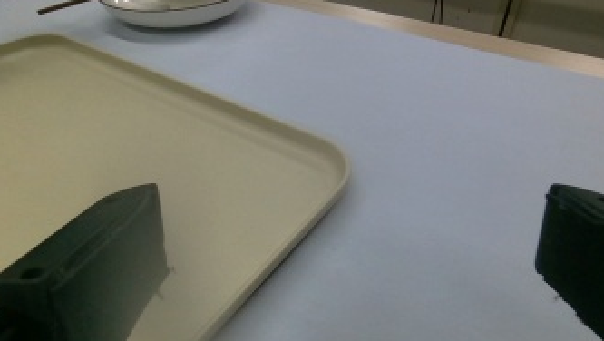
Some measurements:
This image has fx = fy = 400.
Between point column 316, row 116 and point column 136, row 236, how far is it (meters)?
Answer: Approximately 0.235 m.
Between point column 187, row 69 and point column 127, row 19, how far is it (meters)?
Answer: Approximately 0.110 m.
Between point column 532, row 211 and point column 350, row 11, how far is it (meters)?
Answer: Approximately 0.379 m.
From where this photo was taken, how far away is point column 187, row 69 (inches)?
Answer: The camera is 14.5 in from point column 187, row 69.
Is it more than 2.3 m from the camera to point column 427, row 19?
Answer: no
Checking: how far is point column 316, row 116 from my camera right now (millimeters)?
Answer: Its depth is about 301 mm.
